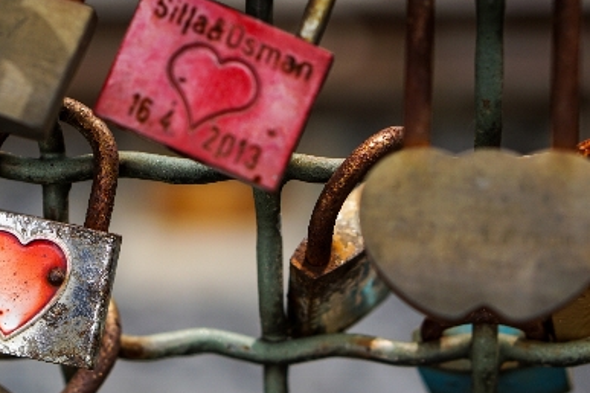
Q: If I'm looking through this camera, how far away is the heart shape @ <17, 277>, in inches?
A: 13.9 in.
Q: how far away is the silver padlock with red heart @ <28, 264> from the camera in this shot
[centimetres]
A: 35.2 cm.
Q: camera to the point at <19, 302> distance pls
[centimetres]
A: 35.1 cm.
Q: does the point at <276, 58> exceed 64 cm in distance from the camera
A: No.
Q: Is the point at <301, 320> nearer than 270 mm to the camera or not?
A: No.
